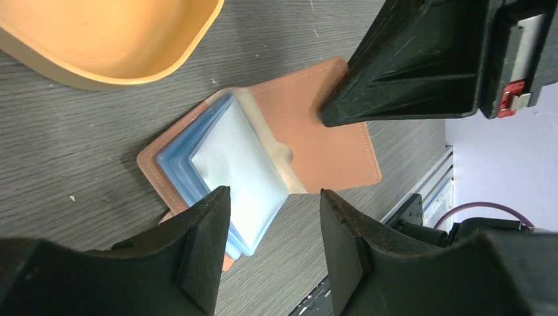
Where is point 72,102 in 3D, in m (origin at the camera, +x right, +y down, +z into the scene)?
(-0.099, -0.028, 0.135)

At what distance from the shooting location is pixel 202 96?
183 millimetres

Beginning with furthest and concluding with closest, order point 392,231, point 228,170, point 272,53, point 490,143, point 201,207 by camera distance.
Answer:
point 490,143, point 272,53, point 228,170, point 201,207, point 392,231

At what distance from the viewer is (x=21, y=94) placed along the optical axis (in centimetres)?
12.2

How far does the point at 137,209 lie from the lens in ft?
0.525

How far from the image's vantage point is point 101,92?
0.143 m

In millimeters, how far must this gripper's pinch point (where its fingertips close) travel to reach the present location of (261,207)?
56

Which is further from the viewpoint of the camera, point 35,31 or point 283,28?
point 283,28

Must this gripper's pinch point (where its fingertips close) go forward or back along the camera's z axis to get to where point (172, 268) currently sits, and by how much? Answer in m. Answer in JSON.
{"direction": "back", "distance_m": 0.080}

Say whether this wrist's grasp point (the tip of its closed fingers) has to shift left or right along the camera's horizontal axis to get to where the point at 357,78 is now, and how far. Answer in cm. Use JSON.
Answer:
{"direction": "right", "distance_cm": 4.4}

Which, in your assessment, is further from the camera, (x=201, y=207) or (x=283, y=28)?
(x=283, y=28)

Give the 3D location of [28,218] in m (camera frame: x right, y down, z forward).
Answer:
(-0.113, 0.026, 0.127)

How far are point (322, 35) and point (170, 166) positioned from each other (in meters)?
0.191

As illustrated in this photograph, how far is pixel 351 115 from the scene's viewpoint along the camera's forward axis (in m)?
0.165

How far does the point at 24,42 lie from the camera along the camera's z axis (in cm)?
9.0

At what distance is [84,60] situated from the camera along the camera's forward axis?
0.134 m

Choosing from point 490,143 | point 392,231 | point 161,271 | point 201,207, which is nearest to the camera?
point 161,271

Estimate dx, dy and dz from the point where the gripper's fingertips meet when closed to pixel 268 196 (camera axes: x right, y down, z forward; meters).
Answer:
(-0.005, 0.009, 0.058)

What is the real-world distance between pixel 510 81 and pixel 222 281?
0.205m

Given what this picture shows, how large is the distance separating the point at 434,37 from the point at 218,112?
121 mm

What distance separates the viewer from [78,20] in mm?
132

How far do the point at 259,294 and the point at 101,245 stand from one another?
13.2 centimetres

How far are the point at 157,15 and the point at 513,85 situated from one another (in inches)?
7.08

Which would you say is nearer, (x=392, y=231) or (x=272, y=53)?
(x=392, y=231)

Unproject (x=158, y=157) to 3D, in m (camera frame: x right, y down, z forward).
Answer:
(-0.065, -0.002, 0.152)

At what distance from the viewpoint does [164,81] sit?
0.541ft
